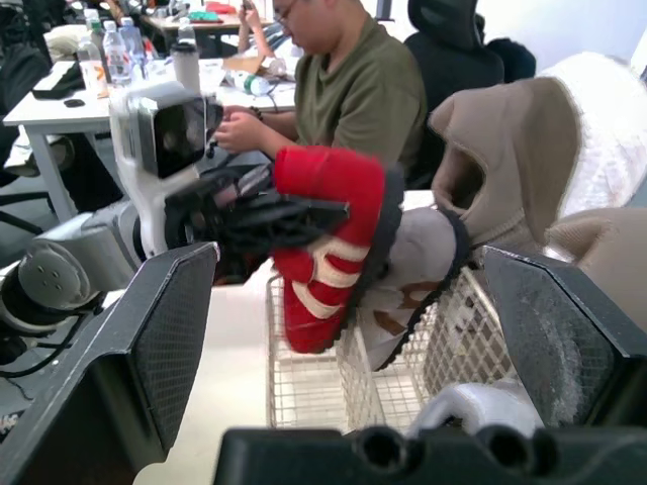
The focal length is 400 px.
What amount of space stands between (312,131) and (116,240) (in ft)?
2.630

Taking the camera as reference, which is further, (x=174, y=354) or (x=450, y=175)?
(x=450, y=175)

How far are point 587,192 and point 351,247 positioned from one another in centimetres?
15.6

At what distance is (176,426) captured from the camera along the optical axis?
7.4 centimetres

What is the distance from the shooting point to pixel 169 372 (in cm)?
7.1

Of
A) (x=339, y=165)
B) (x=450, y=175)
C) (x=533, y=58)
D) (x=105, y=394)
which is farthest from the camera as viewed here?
(x=533, y=58)

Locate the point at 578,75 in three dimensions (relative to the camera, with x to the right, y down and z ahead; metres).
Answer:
(0.143, -0.095, 0.223)

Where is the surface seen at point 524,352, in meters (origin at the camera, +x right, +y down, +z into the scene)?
(0.042, 0.023, 0.083)

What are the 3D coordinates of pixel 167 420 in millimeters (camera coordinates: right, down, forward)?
(-28, 32, 70)

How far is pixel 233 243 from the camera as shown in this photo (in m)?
0.219

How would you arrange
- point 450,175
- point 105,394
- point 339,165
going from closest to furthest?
point 105,394 → point 339,165 → point 450,175

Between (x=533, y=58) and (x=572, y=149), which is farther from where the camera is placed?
(x=533, y=58)

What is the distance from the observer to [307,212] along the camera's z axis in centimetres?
20.1

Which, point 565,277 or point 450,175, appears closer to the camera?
point 565,277

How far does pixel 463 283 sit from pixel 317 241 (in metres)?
0.125

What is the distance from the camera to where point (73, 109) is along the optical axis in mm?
1095

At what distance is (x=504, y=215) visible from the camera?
0.808 feet

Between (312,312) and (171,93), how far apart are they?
0.146 m

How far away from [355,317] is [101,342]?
9.42 inches

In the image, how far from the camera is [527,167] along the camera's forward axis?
0.234m

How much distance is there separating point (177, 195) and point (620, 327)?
0.206 metres

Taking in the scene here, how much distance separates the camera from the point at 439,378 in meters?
0.348

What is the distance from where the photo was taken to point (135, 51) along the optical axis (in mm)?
1185
